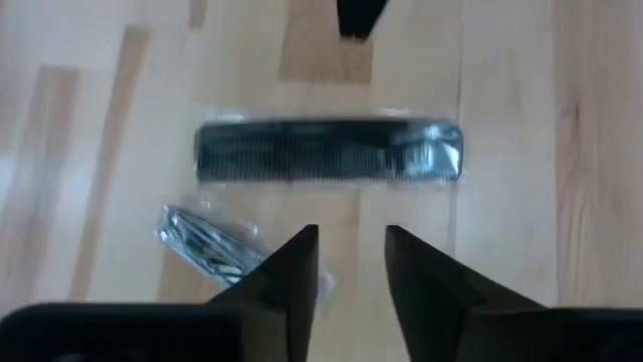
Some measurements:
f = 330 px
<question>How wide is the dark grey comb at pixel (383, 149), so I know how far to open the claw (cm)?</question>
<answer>2.8 centimetres</answer>
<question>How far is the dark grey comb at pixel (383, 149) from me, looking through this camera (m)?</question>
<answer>0.151 metres</answer>
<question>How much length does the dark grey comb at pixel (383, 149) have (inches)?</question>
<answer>4.9 inches</answer>
